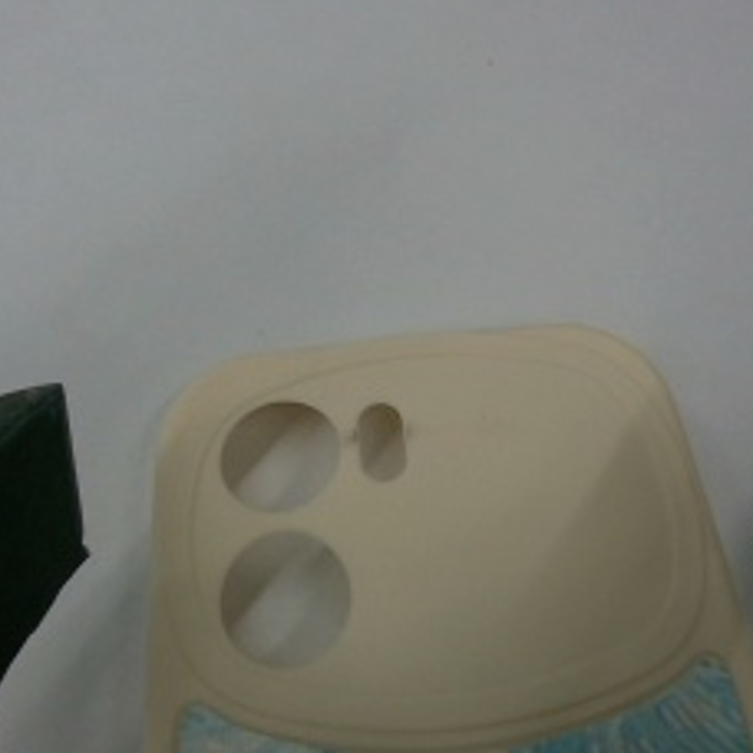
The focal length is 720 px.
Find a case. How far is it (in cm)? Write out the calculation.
Location: (440, 523)
Opposite edges: (156, 539), (718, 539)
Size in pixels = 718 - 156 = 562 px
Real size ~ 8.1 cm
Distance = focal length * real size / size in pixels = 720 * 8.1 / 562 = 10.4 cm
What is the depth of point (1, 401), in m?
0.082
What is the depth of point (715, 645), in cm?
9.4
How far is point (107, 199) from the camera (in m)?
0.150
